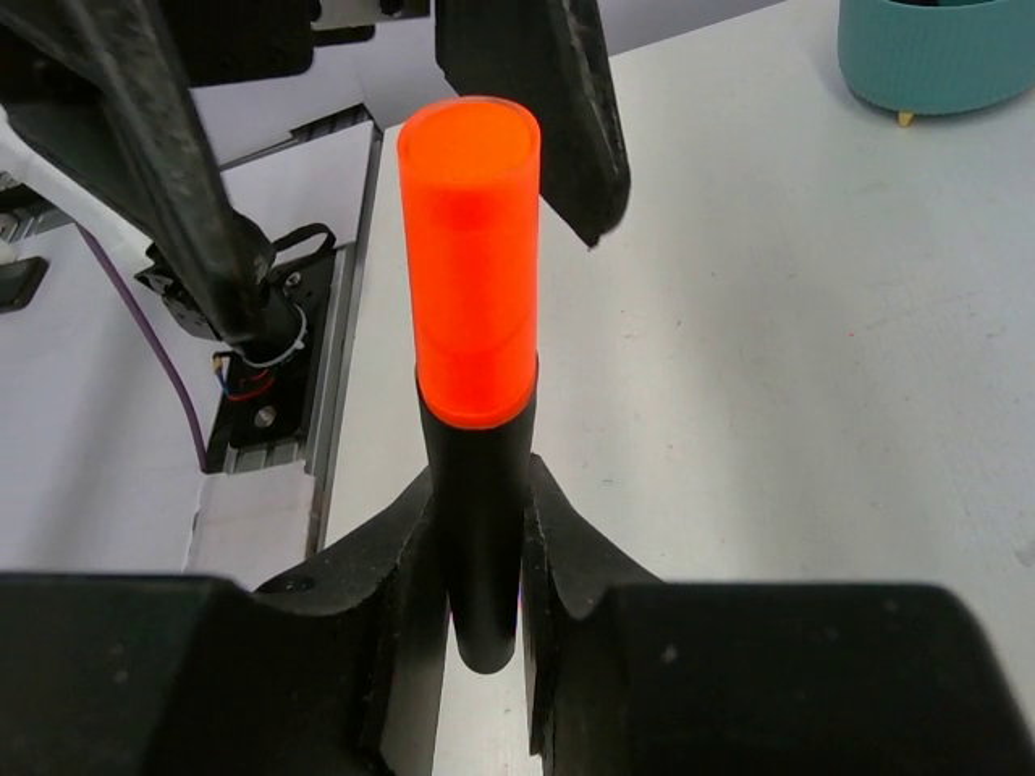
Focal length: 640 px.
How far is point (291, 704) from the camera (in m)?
0.04
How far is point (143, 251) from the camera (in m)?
0.42
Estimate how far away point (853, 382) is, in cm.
38.2
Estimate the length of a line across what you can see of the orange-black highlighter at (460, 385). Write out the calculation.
Physical size ≈ 1.5 cm
Endpoints: (418, 385), (534, 385)
Size in the image = 534 − 418 = 116 px
